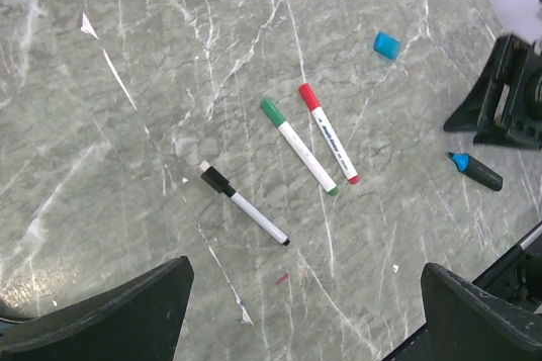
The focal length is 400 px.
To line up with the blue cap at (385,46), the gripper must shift right.
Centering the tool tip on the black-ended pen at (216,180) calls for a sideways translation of 9.4cm to the left.
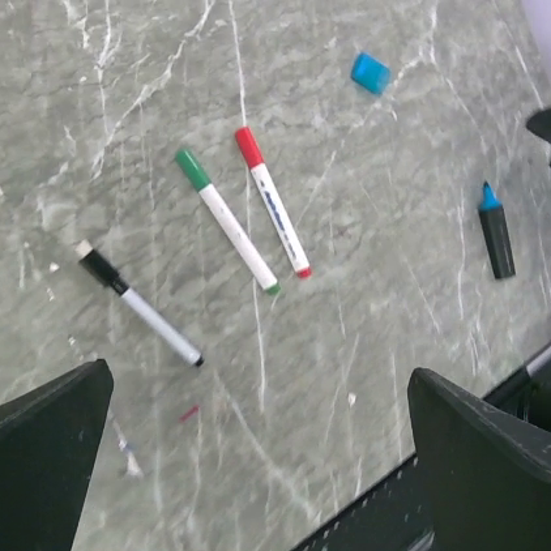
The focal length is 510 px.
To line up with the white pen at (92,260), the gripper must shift left.
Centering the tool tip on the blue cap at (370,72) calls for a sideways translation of 8.0cm to the right.
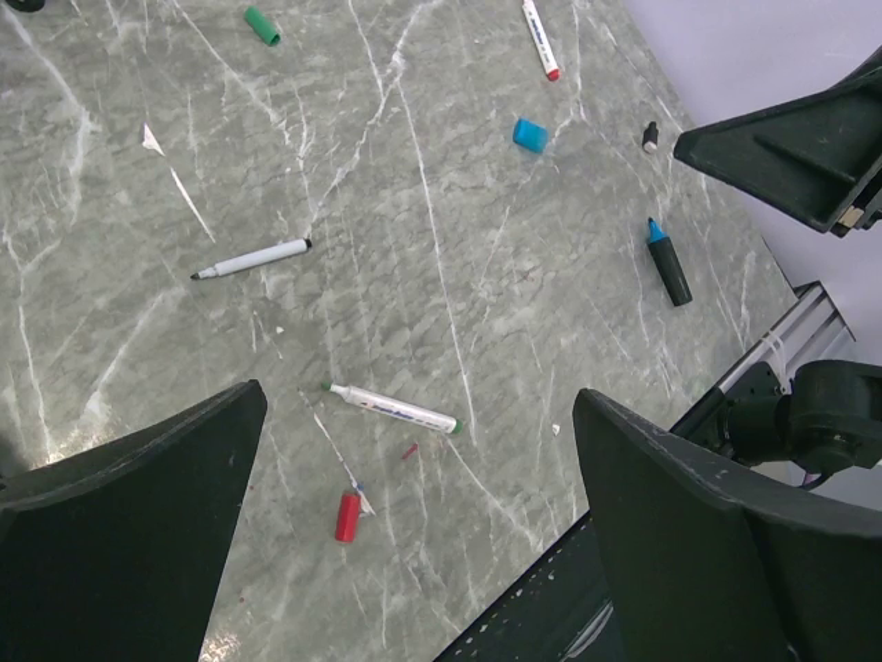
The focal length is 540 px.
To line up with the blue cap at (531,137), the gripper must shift right.
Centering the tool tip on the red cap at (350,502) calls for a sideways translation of 5.5cm to the left.
